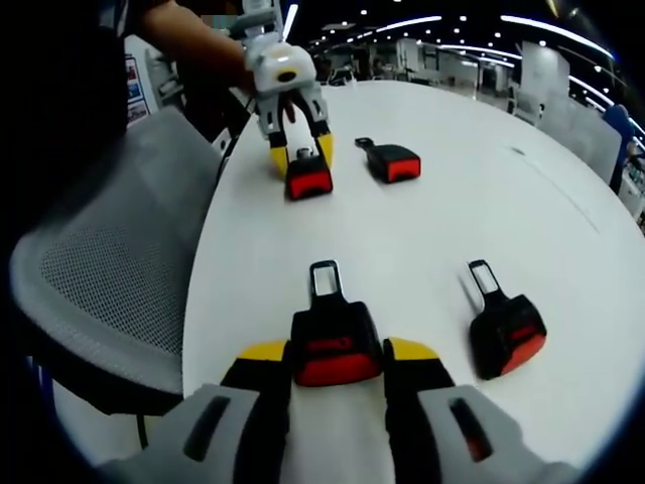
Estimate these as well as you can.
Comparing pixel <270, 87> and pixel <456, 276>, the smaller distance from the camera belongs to pixel <456, 276>.
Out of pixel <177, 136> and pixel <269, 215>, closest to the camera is pixel <269, 215>.
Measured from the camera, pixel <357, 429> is 3.5 inches away.
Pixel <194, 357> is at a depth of 5.1 inches.
